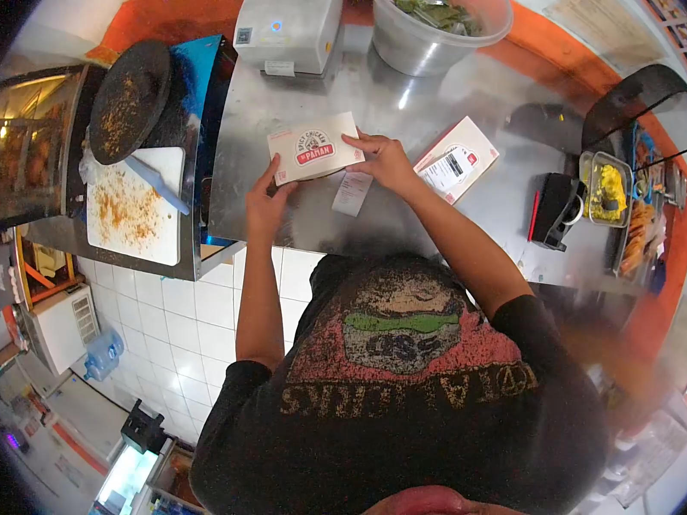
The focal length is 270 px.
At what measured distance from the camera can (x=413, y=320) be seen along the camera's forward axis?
10.45 inches

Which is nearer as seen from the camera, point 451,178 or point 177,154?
point 451,178

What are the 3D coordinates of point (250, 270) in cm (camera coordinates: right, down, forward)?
(-16.9, 2.5, 46.2)

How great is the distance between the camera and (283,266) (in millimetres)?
1471

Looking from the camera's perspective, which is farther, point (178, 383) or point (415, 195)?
point (178, 383)

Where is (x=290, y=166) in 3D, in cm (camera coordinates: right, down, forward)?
(-10.0, -16.8, 46.6)

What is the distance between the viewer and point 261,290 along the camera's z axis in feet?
1.48

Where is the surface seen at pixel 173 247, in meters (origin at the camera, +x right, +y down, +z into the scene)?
(-0.441, -0.024, 0.584)

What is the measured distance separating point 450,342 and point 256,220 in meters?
0.37

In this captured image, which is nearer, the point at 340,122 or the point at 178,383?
the point at 340,122

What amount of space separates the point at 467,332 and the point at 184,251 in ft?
2.12

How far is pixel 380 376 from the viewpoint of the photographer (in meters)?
0.21

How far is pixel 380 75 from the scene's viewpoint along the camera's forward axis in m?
0.59

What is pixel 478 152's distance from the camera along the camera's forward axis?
0.46 metres

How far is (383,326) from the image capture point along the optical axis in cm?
26.8

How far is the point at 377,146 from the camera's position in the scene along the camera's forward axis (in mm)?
429

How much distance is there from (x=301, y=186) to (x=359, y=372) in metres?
0.42

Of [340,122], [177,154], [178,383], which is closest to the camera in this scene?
[340,122]

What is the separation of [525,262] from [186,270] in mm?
891

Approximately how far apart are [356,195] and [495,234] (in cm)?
179.4

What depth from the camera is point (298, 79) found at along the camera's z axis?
0.51 metres

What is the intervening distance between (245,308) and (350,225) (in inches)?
10.87

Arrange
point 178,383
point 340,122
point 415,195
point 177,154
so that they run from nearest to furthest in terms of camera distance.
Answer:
1. point 415,195
2. point 340,122
3. point 177,154
4. point 178,383
